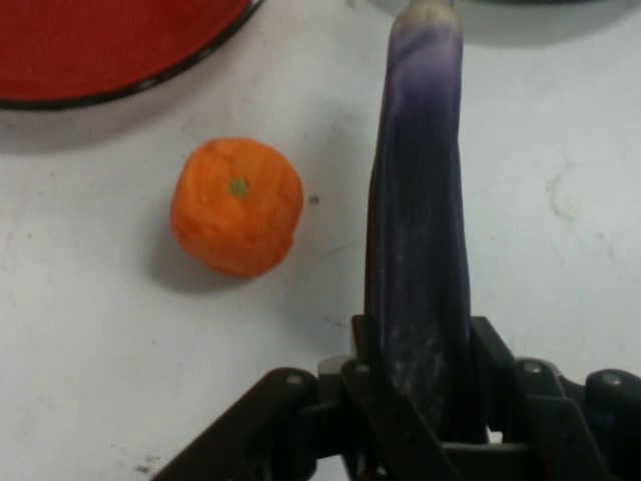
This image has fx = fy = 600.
Input: Can you tell how far the small orange at column 237, row 207 is from the camera? Measure in centimetres. Reply in plain English.
Output: The distance between the lens and the small orange at column 237, row 207 is 25.2 cm.
Input: Hey, which is nearer the camera, the spot at column 284, row 214 or the long purple eggplant at column 421, row 221? Reply in plain English.
Output: Comparing the spot at column 284, row 214 with the long purple eggplant at column 421, row 221, the nearer to the camera is the long purple eggplant at column 421, row 221.
Input: whether the spot at column 377, row 312 is farther from the viewer than the red plate at column 101, row 45
(Y/N)
Output: N
Input: Depth to the spot at column 363, row 105, please. Measure in centimetres. Reply in plain English.
Output: The distance from the camera to the spot at column 363, row 105 comes out to 31.4 cm.
Input: How far from the camera would you say the spot at column 262, row 351 is? Measure in centimetres. Reply in plain English.
Output: Along the camera's viewing axis, the spot at column 262, row 351 is 28.5 cm out.
Input: What is the distance between the camera and the spot at column 238, row 17? Measure in centimetres. Reply in plain English.
Output: By my estimate, the spot at column 238, row 17 is 28.7 cm from the camera.
